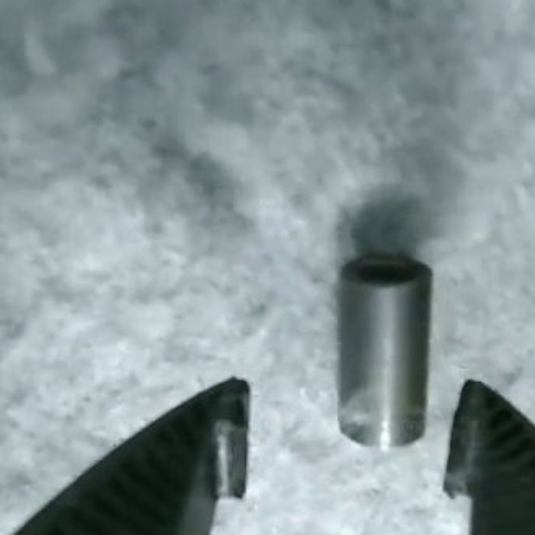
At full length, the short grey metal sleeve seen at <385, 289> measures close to 38 mm.
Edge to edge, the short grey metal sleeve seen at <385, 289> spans 17 mm.
